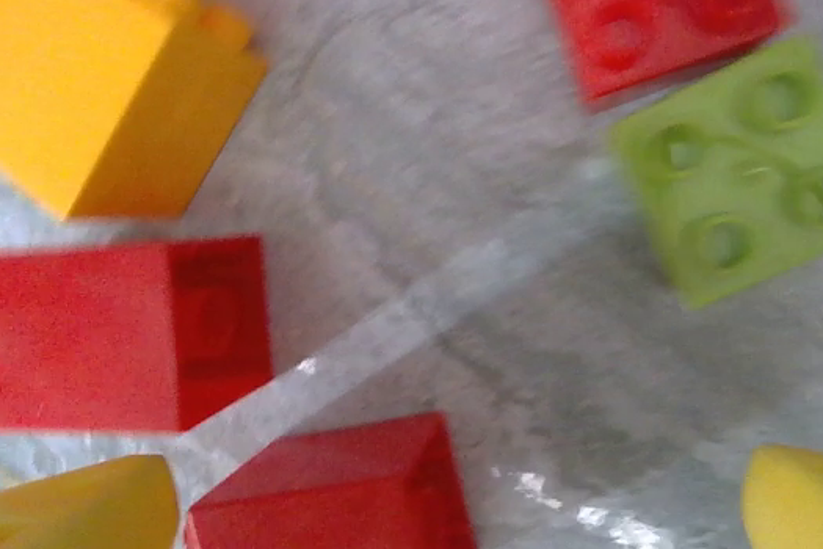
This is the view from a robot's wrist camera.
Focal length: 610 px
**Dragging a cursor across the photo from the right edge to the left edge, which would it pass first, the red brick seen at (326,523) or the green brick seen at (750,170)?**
the green brick

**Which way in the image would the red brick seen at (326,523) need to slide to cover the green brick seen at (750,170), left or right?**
right

